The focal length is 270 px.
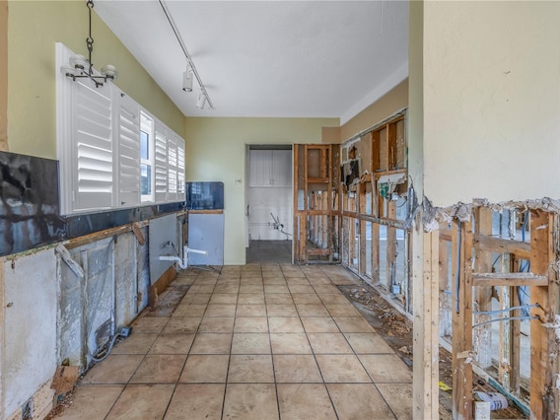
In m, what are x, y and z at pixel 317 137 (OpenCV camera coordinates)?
(0.72, -1.40, 5.18)

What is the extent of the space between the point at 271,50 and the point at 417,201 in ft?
7.31

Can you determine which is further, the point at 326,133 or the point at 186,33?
the point at 326,133

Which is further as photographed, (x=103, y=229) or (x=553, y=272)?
(x=103, y=229)

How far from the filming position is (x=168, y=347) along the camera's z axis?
233 centimetres

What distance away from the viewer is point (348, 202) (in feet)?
15.8

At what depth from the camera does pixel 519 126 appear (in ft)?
4.50

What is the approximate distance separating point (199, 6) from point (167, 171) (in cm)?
224

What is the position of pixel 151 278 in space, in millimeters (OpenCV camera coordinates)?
(-1573, 835, 3219)

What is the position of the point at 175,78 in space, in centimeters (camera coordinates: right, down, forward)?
(-132, -167, 336)

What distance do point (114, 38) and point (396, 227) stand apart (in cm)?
351

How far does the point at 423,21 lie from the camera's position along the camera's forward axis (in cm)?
131

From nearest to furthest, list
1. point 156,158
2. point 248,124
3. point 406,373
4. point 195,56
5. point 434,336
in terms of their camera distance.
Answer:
point 434,336 < point 406,373 < point 195,56 < point 156,158 < point 248,124

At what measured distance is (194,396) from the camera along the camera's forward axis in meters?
1.77

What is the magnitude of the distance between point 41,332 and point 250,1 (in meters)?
2.63

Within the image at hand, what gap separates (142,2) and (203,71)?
3.76ft

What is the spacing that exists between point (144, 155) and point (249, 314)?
2250 mm

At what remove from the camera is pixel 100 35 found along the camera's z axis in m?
2.18

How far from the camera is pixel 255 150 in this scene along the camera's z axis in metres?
7.76

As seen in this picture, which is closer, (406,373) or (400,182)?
(406,373)

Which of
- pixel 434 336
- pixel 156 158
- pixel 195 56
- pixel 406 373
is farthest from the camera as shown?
pixel 156 158

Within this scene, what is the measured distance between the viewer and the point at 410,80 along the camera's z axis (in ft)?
4.80

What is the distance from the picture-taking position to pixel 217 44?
261cm
